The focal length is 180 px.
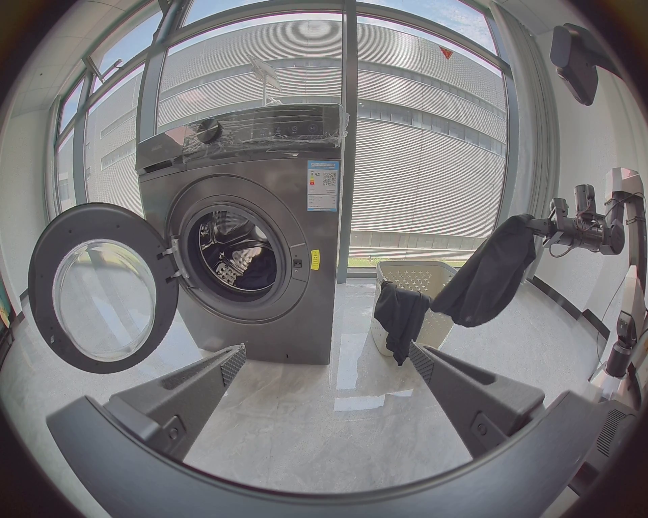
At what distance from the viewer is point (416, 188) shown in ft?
3.528

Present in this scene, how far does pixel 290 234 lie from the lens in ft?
1.358

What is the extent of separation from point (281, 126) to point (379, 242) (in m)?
1.084

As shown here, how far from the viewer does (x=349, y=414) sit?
45.8 cm

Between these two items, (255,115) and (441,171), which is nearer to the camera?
(255,115)

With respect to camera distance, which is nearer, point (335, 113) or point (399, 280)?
point (335, 113)

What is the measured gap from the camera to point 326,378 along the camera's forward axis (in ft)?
1.933

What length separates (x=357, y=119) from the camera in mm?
892

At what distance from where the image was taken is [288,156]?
1.081 feet

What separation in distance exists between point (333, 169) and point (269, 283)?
404mm

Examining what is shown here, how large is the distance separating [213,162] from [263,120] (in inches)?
5.79

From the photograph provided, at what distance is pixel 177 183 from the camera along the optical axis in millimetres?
347

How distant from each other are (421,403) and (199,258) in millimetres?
918

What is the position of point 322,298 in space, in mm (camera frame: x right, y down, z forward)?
(-5, 112, 482)

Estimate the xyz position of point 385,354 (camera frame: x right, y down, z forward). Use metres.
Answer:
(0.264, 0.413, 0.670)

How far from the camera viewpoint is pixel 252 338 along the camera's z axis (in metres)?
0.565

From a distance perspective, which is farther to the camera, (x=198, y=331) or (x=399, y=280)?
(x=399, y=280)
